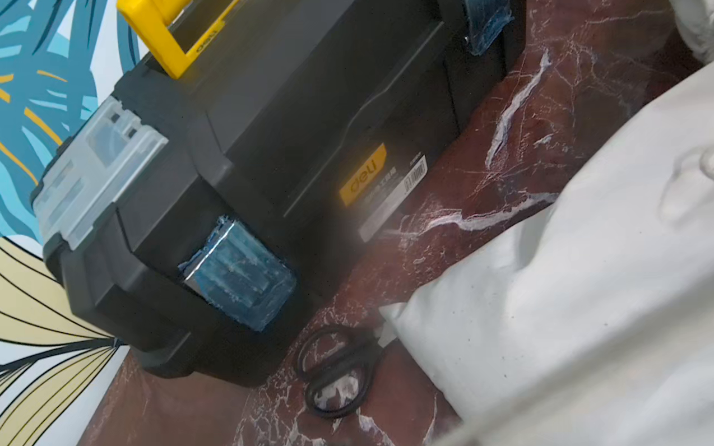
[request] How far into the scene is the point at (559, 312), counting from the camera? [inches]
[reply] 7.4
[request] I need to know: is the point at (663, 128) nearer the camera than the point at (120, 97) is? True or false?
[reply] true
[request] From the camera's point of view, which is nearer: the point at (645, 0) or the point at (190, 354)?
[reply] point at (190, 354)
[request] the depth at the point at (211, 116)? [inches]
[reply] 8.3
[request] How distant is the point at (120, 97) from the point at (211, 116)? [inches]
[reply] 5.2
